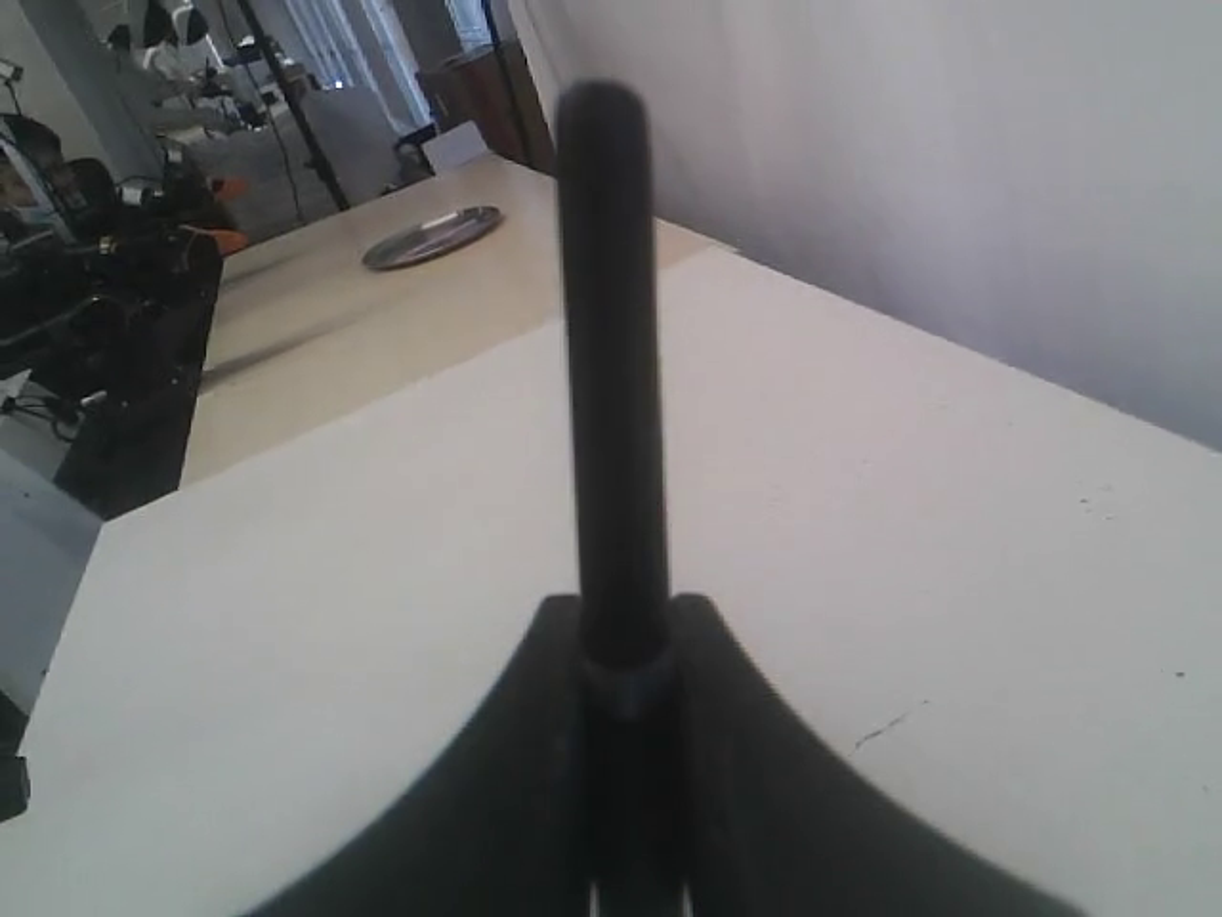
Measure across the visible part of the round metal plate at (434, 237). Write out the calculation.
Physical size ≈ 27.6 cm
Edge pixels: (364, 265), (501, 213)
Apparent size = √((501 − 364)² + (265 − 213)²) = 147 px
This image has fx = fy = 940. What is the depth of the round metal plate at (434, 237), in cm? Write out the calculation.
Depth = focal length × physical size / apparent size = 940 × 27.6 / 147 = 176.5 cm
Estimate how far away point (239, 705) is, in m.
0.637
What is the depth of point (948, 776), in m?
0.417
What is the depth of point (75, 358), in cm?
147.6
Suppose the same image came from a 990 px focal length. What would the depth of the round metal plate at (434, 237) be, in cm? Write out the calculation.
Depth = focal length × physical size / apparent size = 990 × 27.6 / 147 = 185.9 cm
